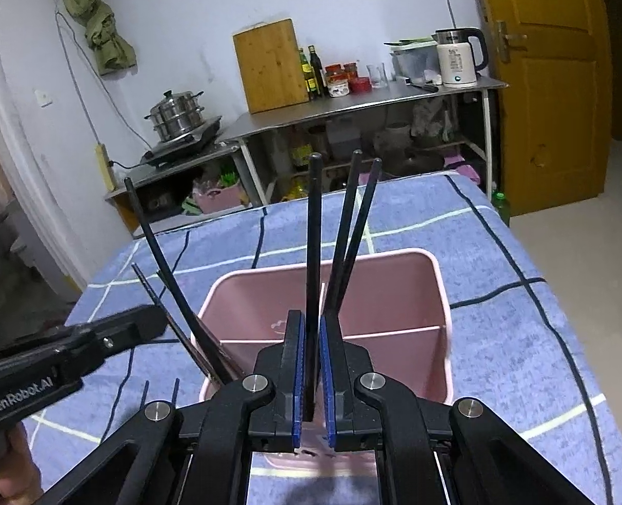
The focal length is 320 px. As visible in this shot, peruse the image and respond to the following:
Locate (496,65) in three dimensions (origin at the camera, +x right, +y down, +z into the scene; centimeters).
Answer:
(78.1, -77.4, 98.0)

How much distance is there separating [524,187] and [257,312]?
1571 millimetres

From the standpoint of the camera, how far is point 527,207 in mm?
1355

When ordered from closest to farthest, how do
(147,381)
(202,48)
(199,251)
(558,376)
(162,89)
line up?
(558,376), (147,381), (199,251), (202,48), (162,89)

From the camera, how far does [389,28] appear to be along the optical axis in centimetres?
121.3

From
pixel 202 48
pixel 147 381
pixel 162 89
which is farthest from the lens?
pixel 162 89

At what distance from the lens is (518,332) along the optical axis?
0.246 meters

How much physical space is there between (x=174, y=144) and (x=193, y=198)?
276 mm

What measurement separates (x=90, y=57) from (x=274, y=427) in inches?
74.28

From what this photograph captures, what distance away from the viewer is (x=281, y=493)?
0.652 ft

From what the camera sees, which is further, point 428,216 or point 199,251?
point 199,251

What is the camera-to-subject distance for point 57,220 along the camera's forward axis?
101.6 centimetres

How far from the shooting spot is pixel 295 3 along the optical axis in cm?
116.6

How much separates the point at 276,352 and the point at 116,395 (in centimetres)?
35.7

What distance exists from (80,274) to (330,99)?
1388mm

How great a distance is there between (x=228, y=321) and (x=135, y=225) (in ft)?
4.880

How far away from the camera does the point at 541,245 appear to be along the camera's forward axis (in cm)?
117.8

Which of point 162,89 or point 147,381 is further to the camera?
point 162,89

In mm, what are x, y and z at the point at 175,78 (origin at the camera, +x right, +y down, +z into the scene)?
(-727, -923, 1390)

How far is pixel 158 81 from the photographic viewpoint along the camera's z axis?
139.1 cm

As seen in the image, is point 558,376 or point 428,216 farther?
point 428,216

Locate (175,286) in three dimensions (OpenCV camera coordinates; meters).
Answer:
(-0.077, 0.020, 0.168)

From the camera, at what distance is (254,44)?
4.162ft
